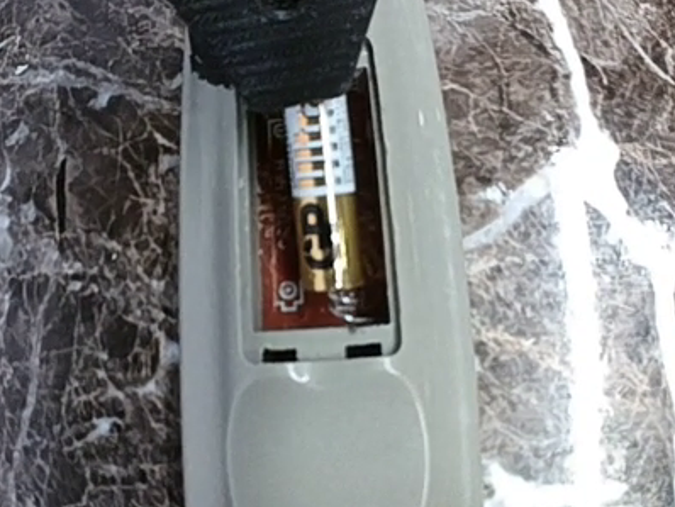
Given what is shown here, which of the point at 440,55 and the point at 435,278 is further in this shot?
the point at 440,55

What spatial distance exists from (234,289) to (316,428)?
0.025m

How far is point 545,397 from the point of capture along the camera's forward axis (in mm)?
104

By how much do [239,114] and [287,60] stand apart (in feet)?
0.074

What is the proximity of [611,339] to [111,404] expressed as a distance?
0.327 feet

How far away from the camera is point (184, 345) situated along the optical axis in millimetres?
92

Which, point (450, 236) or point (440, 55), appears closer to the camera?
point (450, 236)

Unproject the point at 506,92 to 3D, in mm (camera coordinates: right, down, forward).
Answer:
(37, -35, 119)

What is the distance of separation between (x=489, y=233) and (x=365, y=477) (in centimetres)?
5.4

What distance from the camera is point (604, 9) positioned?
0.124 metres

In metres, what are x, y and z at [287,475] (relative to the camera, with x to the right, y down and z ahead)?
(-0.007, 0.033, 0.082)

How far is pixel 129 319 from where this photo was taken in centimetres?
11.0

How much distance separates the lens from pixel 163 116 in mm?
121

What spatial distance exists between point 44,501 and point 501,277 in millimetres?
103

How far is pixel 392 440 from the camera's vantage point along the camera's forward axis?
0.277 feet

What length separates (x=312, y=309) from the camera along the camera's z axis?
91 millimetres

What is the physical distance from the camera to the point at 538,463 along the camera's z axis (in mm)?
101

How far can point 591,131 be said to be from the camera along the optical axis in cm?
11.7

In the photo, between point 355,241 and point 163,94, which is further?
point 163,94

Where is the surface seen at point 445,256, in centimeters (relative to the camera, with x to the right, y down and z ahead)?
(1.8, 0.1, 9.4)

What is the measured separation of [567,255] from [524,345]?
2.0 cm
